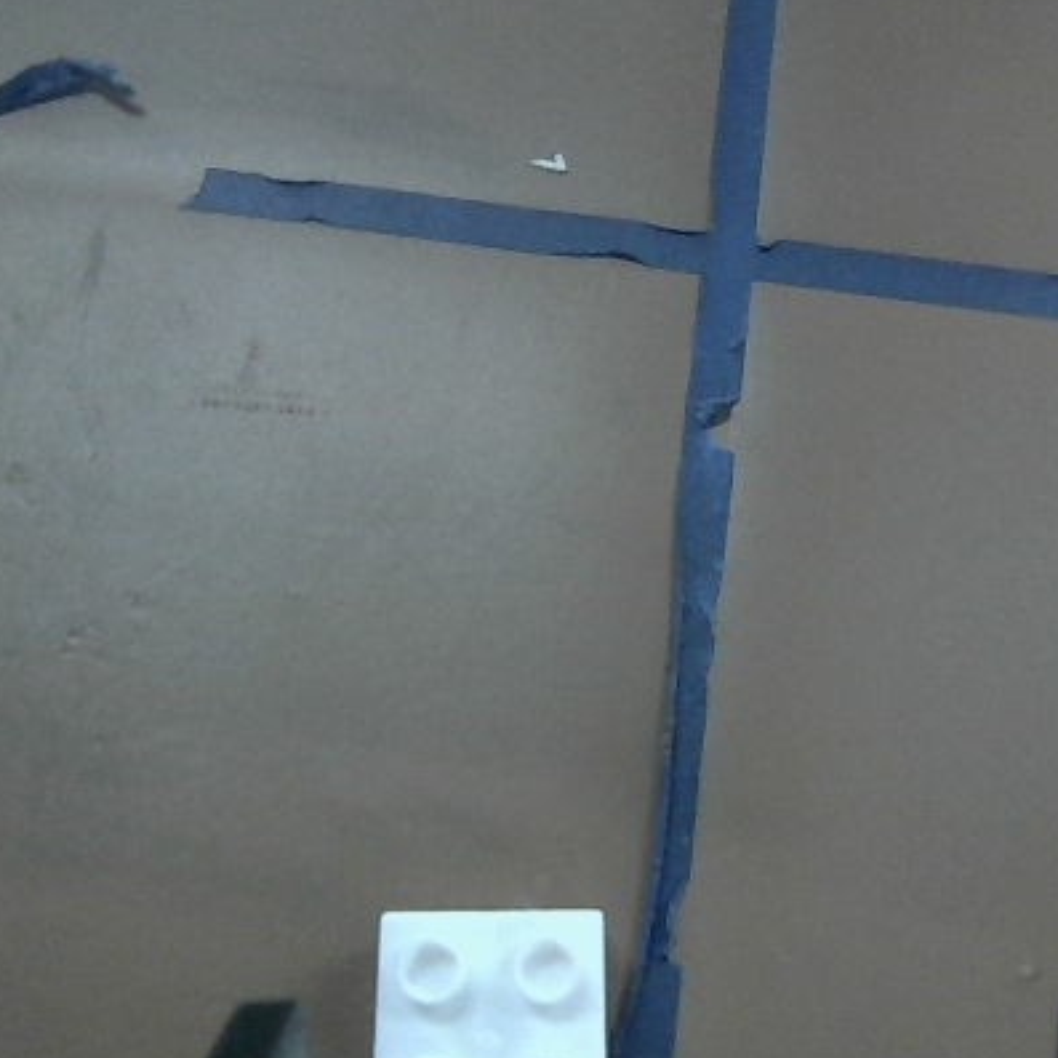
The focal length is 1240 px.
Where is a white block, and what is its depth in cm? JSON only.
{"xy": [491, 995], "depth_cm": 17.0}
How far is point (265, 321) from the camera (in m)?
0.232
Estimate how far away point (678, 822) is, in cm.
20.0
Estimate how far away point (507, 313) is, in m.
0.233
